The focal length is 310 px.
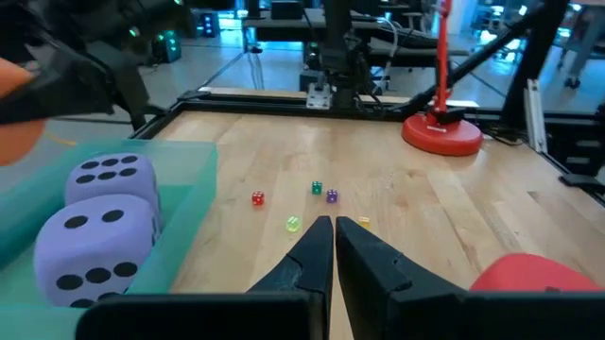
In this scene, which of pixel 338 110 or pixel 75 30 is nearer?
pixel 75 30

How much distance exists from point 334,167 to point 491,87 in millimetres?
3676

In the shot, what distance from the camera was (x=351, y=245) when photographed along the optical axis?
0.275ft

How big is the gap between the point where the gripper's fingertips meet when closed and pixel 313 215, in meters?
0.287

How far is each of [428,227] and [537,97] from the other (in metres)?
0.440

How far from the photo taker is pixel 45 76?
0.767 feet

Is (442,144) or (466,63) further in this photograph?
(466,63)

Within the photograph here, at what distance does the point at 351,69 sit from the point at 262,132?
22.8cm

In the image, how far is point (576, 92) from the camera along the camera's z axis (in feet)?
11.238

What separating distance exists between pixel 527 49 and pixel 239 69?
147.75 inches

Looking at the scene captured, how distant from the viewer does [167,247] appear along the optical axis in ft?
0.903

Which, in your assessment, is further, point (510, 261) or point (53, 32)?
point (53, 32)

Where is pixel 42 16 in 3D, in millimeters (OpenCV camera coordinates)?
(-232, -138, 267)

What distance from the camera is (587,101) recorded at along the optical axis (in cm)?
315.4

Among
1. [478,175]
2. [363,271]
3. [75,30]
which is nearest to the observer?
[363,271]

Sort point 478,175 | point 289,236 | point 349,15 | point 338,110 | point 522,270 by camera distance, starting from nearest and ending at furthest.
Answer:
point 522,270 → point 289,236 → point 478,175 → point 349,15 → point 338,110

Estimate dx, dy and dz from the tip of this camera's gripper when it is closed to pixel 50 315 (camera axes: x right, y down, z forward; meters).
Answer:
(-0.169, 0.070, 0.080)

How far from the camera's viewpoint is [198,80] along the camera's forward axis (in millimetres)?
3552

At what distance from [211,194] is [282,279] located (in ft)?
1.182

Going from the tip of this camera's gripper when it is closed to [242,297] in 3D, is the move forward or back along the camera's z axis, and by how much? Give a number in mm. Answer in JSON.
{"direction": "back", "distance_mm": 74}

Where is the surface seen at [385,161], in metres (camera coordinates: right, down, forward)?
(0.136, -0.019, 0.522)

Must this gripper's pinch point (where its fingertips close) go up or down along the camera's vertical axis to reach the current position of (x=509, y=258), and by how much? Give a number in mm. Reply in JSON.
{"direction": "down", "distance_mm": 46}

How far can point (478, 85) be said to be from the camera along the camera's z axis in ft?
11.766

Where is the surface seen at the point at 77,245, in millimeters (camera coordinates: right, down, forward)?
(-171, 54, 227)

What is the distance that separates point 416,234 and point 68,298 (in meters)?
0.343

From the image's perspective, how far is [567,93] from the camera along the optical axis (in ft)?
11.120

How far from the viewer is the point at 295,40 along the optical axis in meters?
1.066
